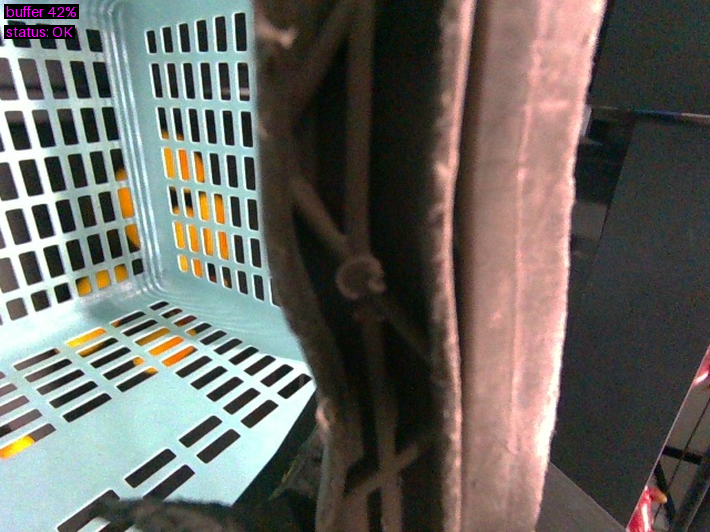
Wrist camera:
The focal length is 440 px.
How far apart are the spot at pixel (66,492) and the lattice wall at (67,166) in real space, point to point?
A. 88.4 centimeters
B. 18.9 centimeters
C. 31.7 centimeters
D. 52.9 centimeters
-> B. 18.9 centimeters
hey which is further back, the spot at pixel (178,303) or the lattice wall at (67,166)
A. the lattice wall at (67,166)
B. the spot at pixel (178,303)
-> B. the spot at pixel (178,303)
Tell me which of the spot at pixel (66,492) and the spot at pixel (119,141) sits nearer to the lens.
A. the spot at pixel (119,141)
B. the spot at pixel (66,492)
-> B. the spot at pixel (66,492)
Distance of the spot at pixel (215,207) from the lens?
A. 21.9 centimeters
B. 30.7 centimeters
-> B. 30.7 centimeters
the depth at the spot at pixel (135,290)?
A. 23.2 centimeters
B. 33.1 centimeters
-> B. 33.1 centimeters
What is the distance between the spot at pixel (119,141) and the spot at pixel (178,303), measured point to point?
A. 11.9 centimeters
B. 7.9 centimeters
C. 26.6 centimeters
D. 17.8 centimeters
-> A. 11.9 centimeters
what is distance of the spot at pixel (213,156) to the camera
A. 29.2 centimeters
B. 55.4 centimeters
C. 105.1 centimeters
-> A. 29.2 centimeters
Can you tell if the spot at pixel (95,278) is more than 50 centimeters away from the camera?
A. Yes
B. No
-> B. No
